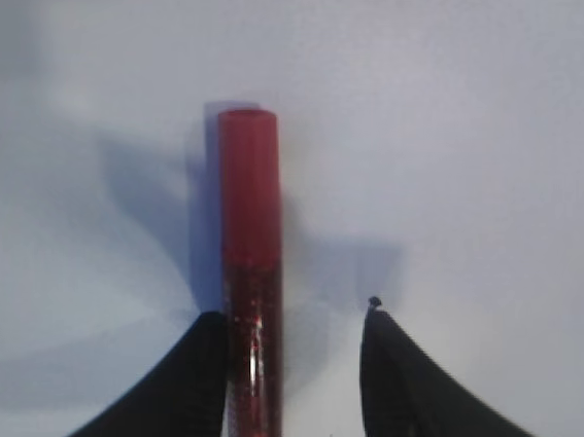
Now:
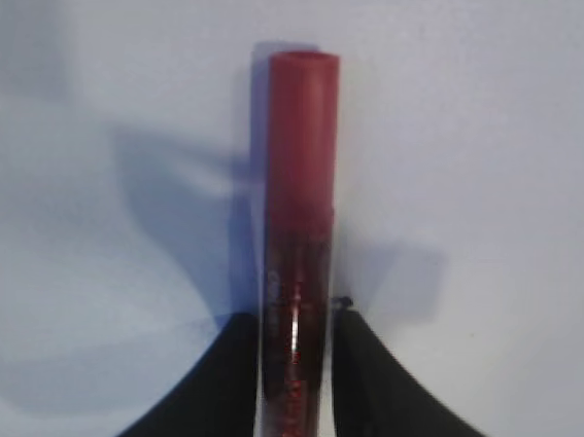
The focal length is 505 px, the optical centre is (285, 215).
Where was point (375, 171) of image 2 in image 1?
[341, 204]
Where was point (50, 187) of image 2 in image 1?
[66, 213]
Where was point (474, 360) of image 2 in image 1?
hidden
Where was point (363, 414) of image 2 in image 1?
on the gripper
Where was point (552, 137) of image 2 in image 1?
[487, 178]
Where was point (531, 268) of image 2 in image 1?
[476, 290]
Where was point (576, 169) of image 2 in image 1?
[509, 205]
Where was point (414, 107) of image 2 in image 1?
[372, 152]
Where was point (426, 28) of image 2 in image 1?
[381, 89]
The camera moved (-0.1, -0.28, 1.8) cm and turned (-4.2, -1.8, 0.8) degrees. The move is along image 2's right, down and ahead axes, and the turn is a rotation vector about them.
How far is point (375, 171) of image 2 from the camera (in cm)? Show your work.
In image 1: (341, 204)
Lens distortion: small
Corrected for the turn = (341, 204) rotated by (4.2, 1.8, -0.8) degrees = (357, 166)
Disparity in x = 357 - 375 = -18 px
Pixels from centre = 357 - 285 = 72 px
Depth = (focal length * move right - pixels from centre * move ahead) / disparity = (505 * (-0.1) - 72 * 1.8) / (-18) = (-50.5 - 129.6) / (-18) = -180.1 / (-18) = 10.0 cm
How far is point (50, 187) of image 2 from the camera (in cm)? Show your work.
In image 1: (66, 213)
Lens distortion: small
Corrected for the turn = (66, 213) rotated by (4.2, 1.8, -0.8) degrees = (84, 179)
Disparity in x = 84 - 50 = 34 px
Pixels from centre = 84 - 285 = -201 px
Depth = (focal length * move right - pixels from centre * move ahead) / disparity = (505 * (-0.1) - (-201) * 1.8) / 34 = (-50.5 - (-361.8)) / 34 = 311.3 / 34 = 9.2 cm
